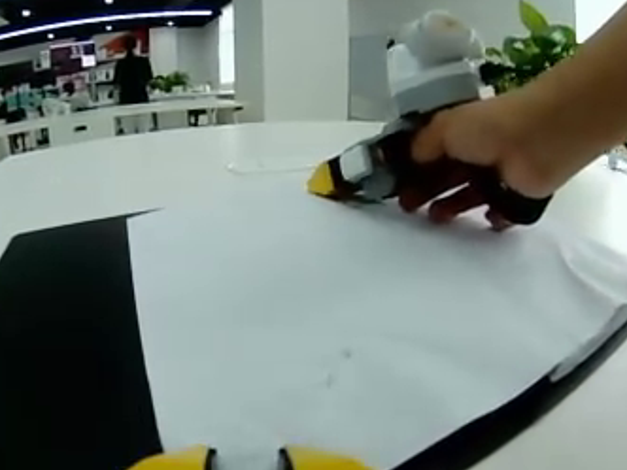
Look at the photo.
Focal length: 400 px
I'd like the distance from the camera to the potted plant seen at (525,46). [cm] Approximately 74.0 cm
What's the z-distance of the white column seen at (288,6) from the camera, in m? Approximately 2.561 m
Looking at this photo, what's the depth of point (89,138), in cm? Approximately 195.4 cm
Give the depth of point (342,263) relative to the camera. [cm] Approximately 24.3 cm
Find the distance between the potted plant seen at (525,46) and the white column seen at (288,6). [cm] Approximately 228.9 cm
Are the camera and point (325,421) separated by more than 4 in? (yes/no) Yes
